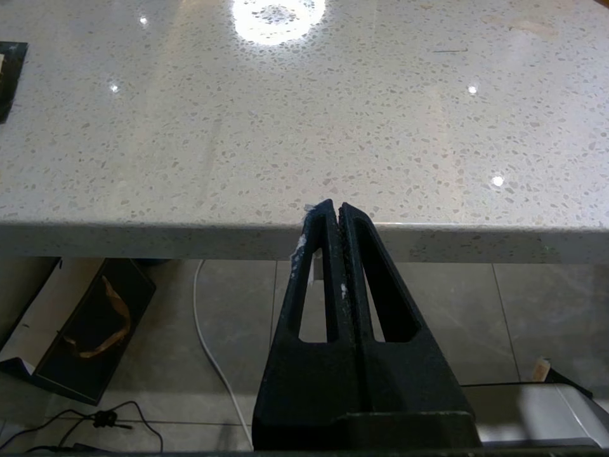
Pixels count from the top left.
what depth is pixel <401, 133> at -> 25.1 cm
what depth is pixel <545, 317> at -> 106.6 cm
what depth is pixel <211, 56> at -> 29.5 cm
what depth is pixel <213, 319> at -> 109.3 cm
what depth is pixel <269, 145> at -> 24.6 cm
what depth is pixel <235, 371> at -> 101.9 cm
